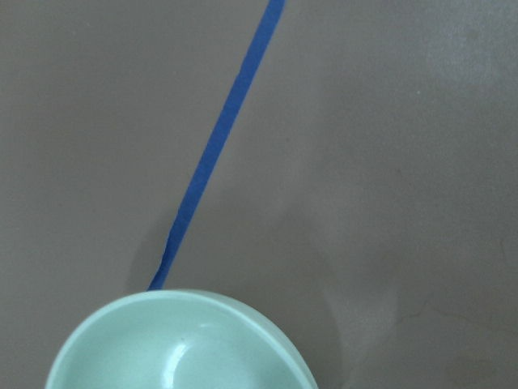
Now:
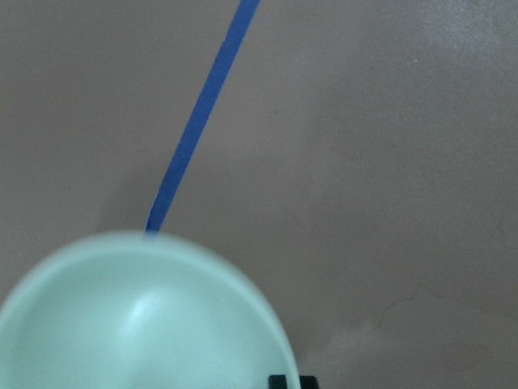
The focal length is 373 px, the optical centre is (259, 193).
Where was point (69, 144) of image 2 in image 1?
[94, 170]
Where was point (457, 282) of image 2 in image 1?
[461, 300]
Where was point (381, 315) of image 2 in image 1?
[390, 331]
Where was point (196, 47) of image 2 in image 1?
[212, 79]
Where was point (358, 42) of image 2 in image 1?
[364, 75]
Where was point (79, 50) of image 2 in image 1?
[103, 83]
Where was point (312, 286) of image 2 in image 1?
[323, 303]
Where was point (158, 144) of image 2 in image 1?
[177, 170]
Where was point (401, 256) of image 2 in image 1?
[407, 275]
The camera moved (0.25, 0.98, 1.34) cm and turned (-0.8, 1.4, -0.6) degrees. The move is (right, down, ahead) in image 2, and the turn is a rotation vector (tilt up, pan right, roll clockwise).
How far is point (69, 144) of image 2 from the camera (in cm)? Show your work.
Same point in image 1: (94, 170)
Lens distortion: small
Without the rotation = (94, 170) rotated by (0.8, -1.4, 0.6) degrees = (83, 163)
Parallax in y = 163 - 144 = 19 px
Pixels from centre = 163 - 193 = -30 px
Depth = (focal length * move down - pixels from centre * move ahead) / parallax = (373 * 0.98 - (-30) * 1.34) / 19 = (365.54 - (-40.2)) / 19 = 405.74 / 19 = 21.4 cm
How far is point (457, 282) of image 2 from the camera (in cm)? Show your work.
Same point in image 1: (461, 300)
Lens distortion: small
Without the rotation = (461, 300) rotated by (0.8, -1.4, 0.6) degrees = (448, 295)
Parallax in y = 295 - 282 = 13 px
Pixels from centre = 295 - 193 = 102 px
Depth = (focal length * move down - pixels from centre * move ahead) / parallax = (373 * 0.98 - 102 * 1.34) / 13 = (365.54 - 136.68) / 13 = 228.86 / 13 = 17.6 cm
